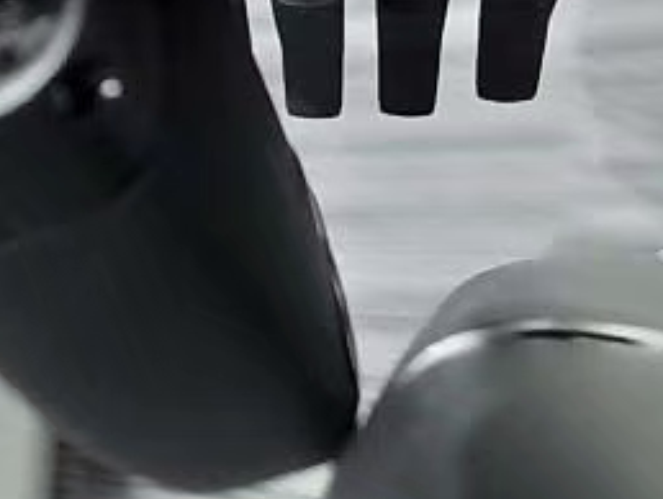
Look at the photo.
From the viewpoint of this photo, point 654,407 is 0.163 m away.
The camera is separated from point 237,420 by 0.087 m.
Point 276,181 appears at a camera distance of 0.072 m.
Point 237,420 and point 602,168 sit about 0.628 m from each other.
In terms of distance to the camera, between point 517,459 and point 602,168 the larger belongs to point 602,168.
